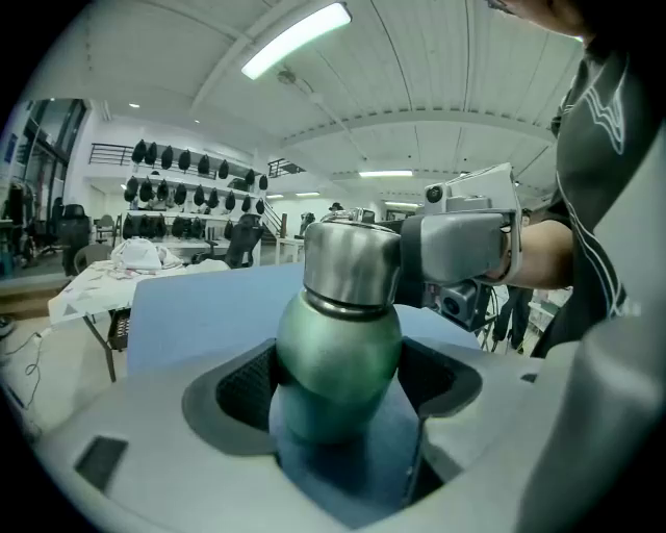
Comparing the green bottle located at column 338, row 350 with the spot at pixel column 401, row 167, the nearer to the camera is the green bottle located at column 338, row 350.
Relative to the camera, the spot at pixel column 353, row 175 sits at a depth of 4.10 metres.
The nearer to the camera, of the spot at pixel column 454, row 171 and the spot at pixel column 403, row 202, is the spot at pixel column 454, row 171.
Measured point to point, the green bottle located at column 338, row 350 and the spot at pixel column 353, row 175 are 4.82 metres apart.
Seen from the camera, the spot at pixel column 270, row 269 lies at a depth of 0.49 metres.
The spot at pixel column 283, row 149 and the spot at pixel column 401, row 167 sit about 2.75 metres from each other.
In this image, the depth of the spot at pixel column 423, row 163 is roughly 2.89 metres.
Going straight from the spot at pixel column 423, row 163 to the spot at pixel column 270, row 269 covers 3.94 metres.
